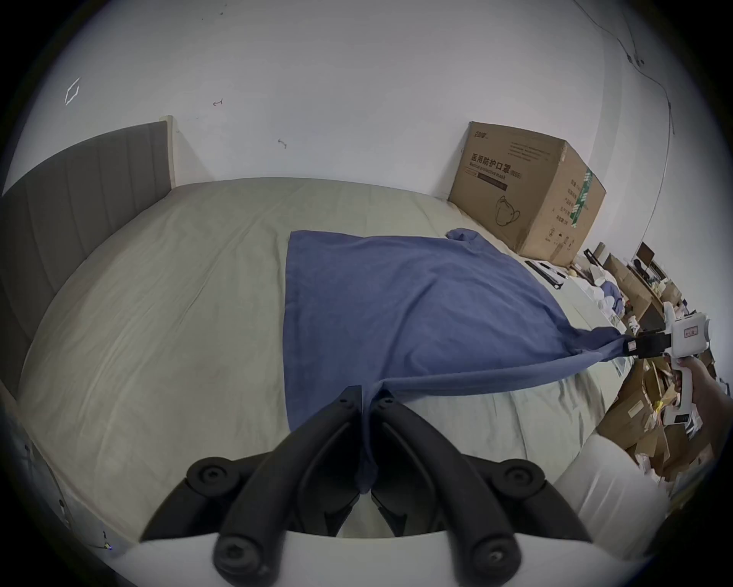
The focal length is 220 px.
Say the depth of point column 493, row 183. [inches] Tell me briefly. The distance from the camera to point column 493, row 183 is 31.1in.
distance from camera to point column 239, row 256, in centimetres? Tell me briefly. The distance between the lens and point column 239, row 256 is 35.7cm.
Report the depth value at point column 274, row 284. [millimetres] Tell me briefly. Seen from the camera, point column 274, row 284 lies at a depth of 320mm.
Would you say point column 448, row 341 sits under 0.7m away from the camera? yes
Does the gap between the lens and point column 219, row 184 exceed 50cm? yes
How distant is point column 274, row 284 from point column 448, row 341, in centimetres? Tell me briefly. The distance from point column 448, row 341 to point column 274, row 284 is 27.5cm.
